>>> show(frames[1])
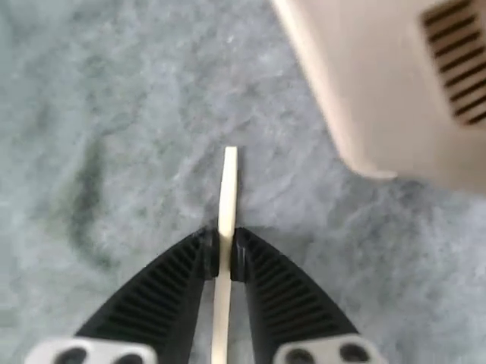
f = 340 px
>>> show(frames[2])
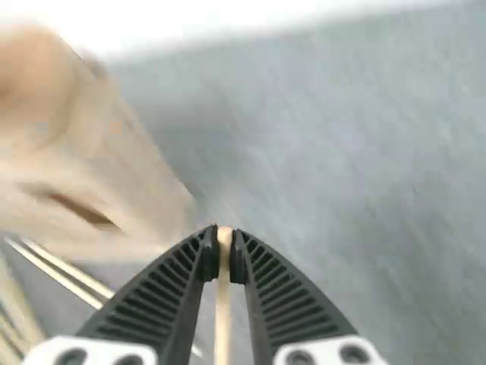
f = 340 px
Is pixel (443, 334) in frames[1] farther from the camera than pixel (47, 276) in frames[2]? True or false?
false
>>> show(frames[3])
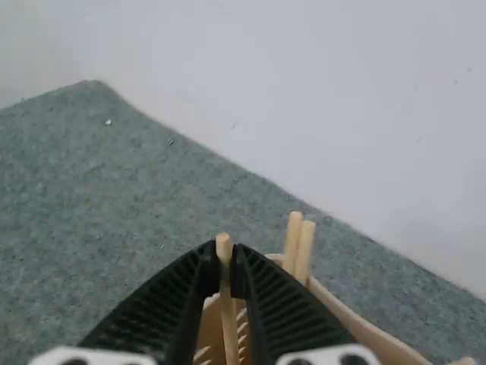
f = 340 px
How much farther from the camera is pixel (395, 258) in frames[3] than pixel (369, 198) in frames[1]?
23.5 cm
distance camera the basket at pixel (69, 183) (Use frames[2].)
about 19.9 cm
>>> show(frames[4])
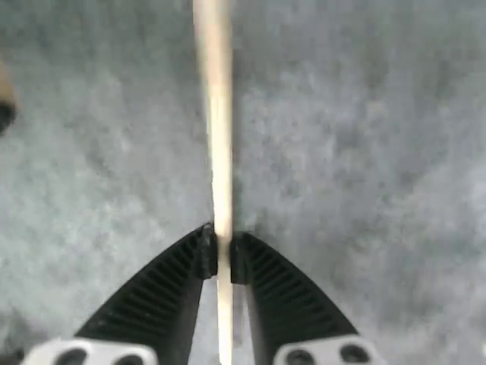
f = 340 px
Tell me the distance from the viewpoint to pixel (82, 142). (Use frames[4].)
about 10.6 cm
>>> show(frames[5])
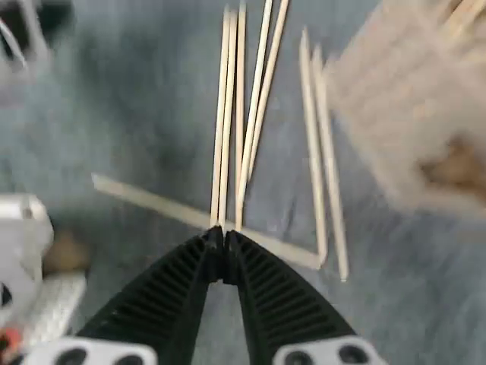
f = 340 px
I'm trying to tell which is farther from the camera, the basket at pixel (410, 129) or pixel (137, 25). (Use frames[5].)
pixel (137, 25)
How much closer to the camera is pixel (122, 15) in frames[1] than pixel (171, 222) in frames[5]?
16.9 cm
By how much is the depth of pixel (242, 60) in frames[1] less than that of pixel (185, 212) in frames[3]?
24.5 cm
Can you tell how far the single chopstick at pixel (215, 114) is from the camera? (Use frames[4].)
about 9.7 cm
